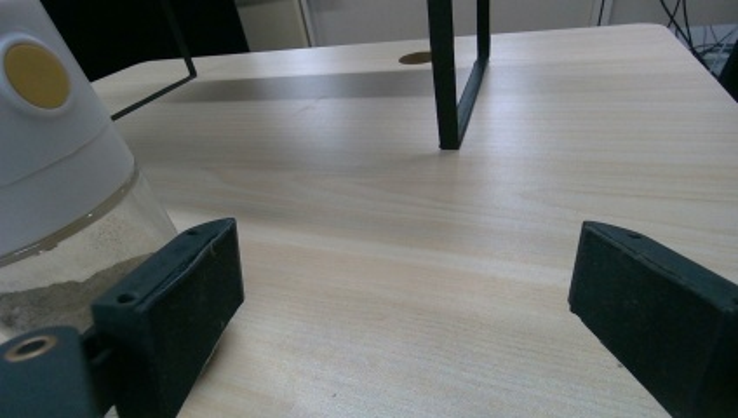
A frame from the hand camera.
Question: Between point <382, 283> and point <644, 129>, which is at greater depth?
Answer: point <644, 129>

Question: Q: distance between point <382, 283> and point <281, 330> (millimeters)?
Answer: 56 mm

Question: What's the distance from my viewpoint to point <281, 330> (millimeters)?
Answer: 185 mm

